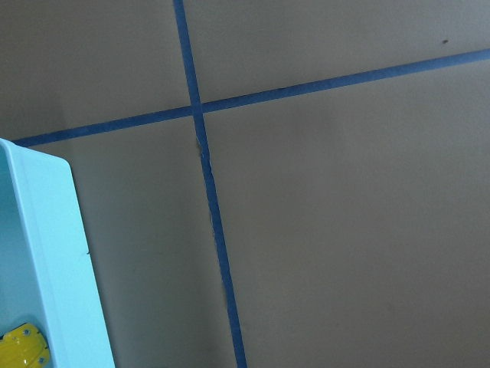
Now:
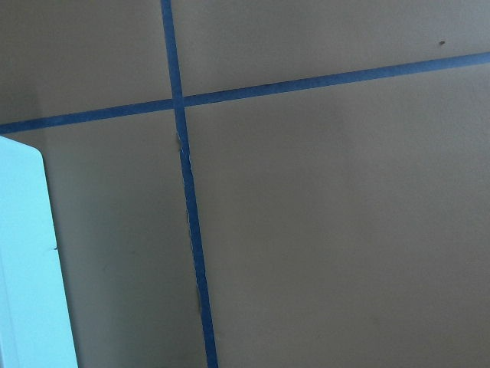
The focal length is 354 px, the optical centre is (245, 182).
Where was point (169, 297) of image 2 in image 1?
[197, 293]
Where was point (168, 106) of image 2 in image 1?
[187, 113]
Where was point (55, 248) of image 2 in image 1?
[87, 253]
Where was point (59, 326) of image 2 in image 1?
[95, 325]
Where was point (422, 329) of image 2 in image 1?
[435, 312]
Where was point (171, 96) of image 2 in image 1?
[189, 104]
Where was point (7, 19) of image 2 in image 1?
[27, 36]
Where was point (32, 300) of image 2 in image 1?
[72, 303]
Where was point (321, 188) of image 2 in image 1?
[335, 185]
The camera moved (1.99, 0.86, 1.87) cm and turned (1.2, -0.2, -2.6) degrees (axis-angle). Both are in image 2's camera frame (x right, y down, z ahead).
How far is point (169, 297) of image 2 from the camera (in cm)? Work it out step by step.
Same point in image 1: (197, 293)
Lens distortion: small
Without the rotation = (197, 293) rotated by (-1.2, 0.2, 2.6) degrees = (193, 299)
Shift in x = 193 - 169 = 24 px
Pixels from centre = 193 - 245 = -52 px
Depth = (focal length · move right - pixels from centre · move ahead) / shift = (354 · 1.99 - (-52) · 1.87) / 24 = (704.46 - (-97.24)) / 24 = 801.7 / 24 = 33.4 cm
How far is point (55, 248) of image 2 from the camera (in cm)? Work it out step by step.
Same point in image 1: (87, 253)
Lens distortion: small
Without the rotation = (87, 253) rotated by (-1.2, 0.2, 2.6) degrees = (85, 253)
Shift in x = 85 - 55 = 30 px
Pixels from centre = 85 - 245 = -160 px
Depth = (focal length · move right - pixels from centre · move ahead) / shift = (354 · 1.99 - (-160) · 1.87) / 30 = (704.46 - (-299.2)) / 30 = 1003.66 / 30 = 33.5 cm
